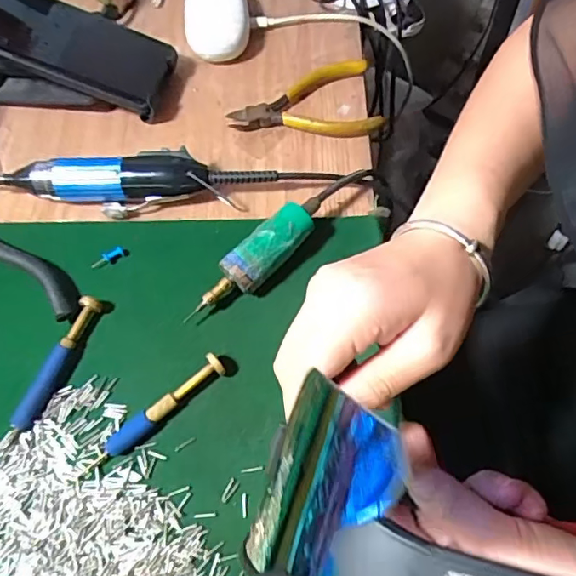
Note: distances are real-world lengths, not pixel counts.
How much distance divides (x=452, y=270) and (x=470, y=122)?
0.137 metres

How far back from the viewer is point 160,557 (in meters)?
0.281

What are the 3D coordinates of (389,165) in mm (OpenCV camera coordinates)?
(167, -202, 860)

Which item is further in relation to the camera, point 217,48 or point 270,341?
point 217,48

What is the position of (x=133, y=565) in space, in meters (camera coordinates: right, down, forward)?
(-0.080, 0.144, 0.280)

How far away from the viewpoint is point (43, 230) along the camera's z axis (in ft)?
1.289

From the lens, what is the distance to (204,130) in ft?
1.417

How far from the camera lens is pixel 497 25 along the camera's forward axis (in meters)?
1.067

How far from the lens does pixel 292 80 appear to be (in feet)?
1.492

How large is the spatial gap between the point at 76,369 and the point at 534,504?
26.6cm

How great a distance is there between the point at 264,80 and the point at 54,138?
0.183m

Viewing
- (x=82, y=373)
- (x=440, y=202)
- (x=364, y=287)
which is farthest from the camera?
(x=82, y=373)

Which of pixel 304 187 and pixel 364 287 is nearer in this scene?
pixel 364 287

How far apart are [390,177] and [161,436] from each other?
641 mm

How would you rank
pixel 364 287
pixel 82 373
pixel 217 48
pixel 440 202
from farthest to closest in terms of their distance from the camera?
pixel 217 48 > pixel 82 373 > pixel 440 202 > pixel 364 287

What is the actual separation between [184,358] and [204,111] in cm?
21.9

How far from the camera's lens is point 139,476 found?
11.95 inches

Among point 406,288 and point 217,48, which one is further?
point 217,48

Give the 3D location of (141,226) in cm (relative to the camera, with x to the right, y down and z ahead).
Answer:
(-10.6, -4.5, 38.9)

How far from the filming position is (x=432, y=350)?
0.695ft

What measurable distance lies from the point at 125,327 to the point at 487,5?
53.18 inches

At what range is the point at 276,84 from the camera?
45.5 cm

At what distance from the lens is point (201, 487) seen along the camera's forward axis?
0.298 meters
